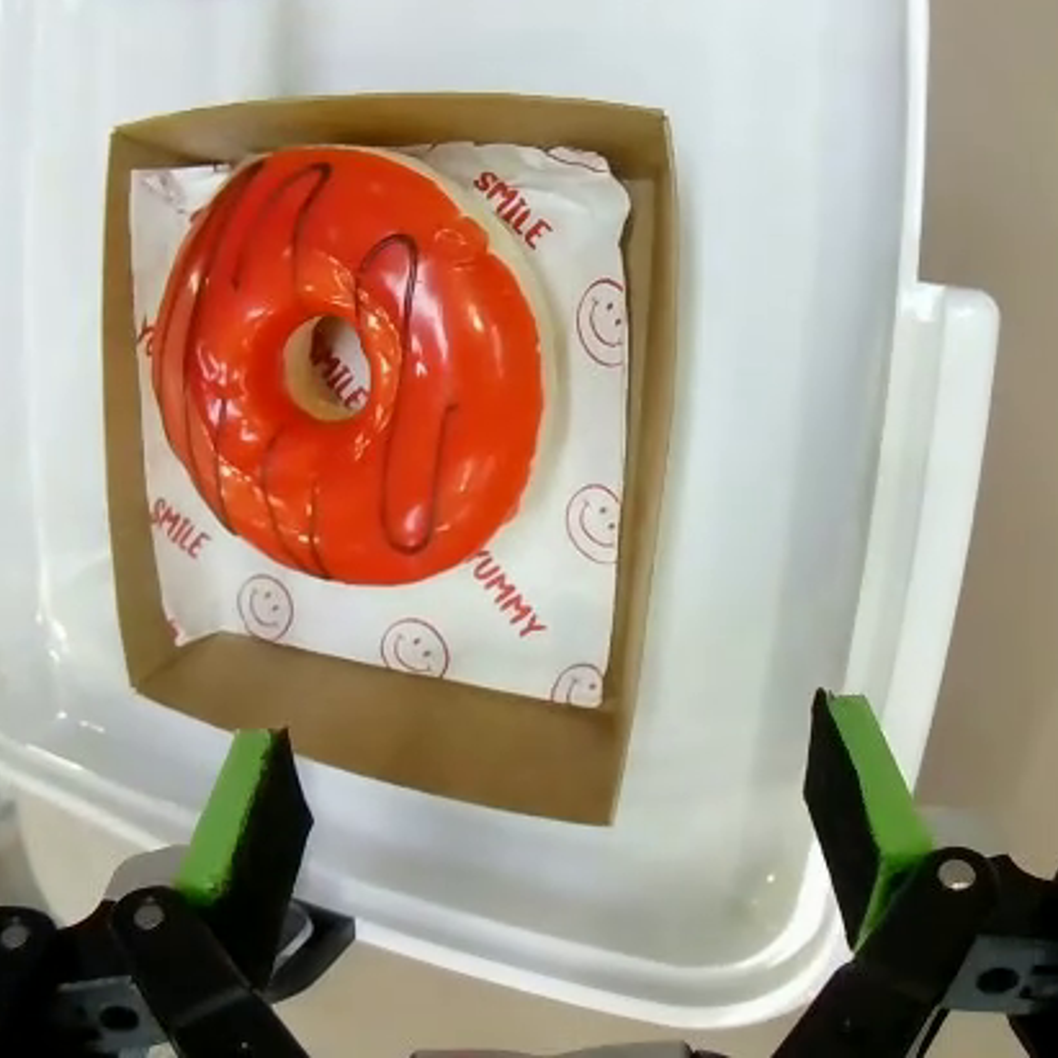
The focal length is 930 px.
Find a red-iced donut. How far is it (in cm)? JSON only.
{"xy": [384, 492], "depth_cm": 18.2}
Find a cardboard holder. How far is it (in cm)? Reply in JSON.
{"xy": [441, 737], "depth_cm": 21.2}
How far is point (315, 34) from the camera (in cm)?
21.0
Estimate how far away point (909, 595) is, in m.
0.161
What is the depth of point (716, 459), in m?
0.192
